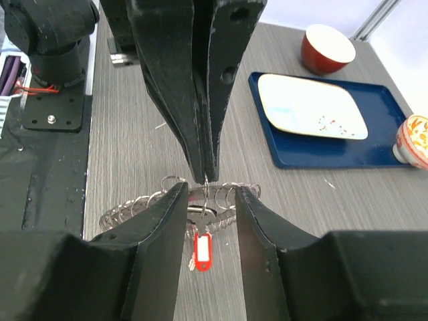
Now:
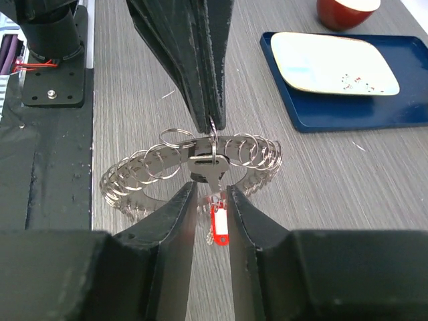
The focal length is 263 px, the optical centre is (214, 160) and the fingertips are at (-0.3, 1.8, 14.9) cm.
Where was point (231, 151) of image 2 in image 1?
[220, 196]
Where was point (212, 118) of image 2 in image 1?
[207, 174]
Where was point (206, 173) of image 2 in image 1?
[196, 220]
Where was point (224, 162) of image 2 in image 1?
[211, 215]
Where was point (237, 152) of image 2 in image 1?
[225, 196]
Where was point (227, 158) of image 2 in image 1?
[214, 211]
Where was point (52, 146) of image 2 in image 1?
[48, 169]
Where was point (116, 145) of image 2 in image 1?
[109, 172]
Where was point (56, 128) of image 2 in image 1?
[53, 152]
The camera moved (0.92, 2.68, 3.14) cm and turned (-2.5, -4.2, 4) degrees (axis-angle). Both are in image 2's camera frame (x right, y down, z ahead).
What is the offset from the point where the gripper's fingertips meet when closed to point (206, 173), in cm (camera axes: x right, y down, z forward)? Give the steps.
In image 1: (196, 220)
Lens distortion: small
Corrected for the turn = (196, 220) rotated by (2.5, 4.2, -4) degrees = (219, 208)
Parallax in y = 208 - 173 = 35 px
Pixels from centre = 208 - 160 = 48 px
Depth = (focal length * move down - pixels from centre * move ahead) / parallax = (263 * 2.68 - 48 * 3.14) / 35 = (704.84 - 150.72) / 35 = 554.12 / 35 = 15.8 cm
Right of the camera = (x - centre x) * depth / focal length = (206 - 214) * 15.8 / 263 = -0.5 cm
Down from the camera = (y - centre y) * depth / focal length = (173 - 160) * 15.8 / 263 = 0.8 cm
From the fingertips = (right, down, depth) - fingertips = (-0.5, 0.8, 15.8) - (-0.3, 1.8, 14.9) = (-0.2, -1.0, 0.9) cm
If I closed now, would that point be between the fingertips? maybe
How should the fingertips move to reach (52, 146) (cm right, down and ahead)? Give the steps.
In image 1: (48, 169)
Lens distortion: small
Corrected for the turn = (48, 169) rotated by (2.5, 4.2, -4) degrees = (75, 168)
Parallax in x = 75 - 52 = 23 px
Pixels from centre = 75 - 214 = -139 px
Depth = (focal length * move right - pixels from centre * move ahead) / parallax = (263 * 0.92 - (-139) * 3.14) / 23 = (241.96 - (-436.46)) / 23 = 678.42 / 23 = 29.5 cm
Right of the camera ~ -18.5 cm
Down from the camera ~ -1.6 cm
From the fingertips = (right, down, depth) - fingertips = (-18.5, -1.6, 29.5) - (-0.3, 1.8, 14.9) = (-18.2, -3.4, 14.6) cm
If I closed now, would that point be between the fingertips? no
